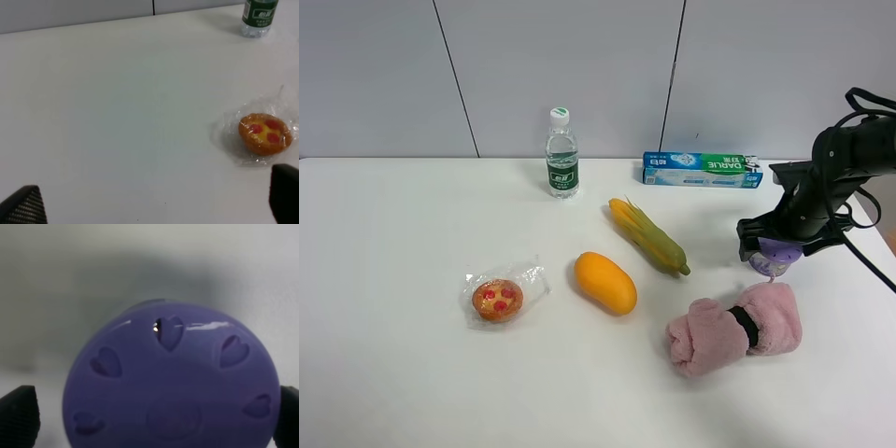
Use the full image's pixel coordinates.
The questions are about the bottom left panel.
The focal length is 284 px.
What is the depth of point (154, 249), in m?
0.138
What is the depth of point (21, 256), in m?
0.135
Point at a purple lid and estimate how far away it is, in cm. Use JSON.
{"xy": [173, 382], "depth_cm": 9.0}
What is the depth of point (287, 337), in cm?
15.2
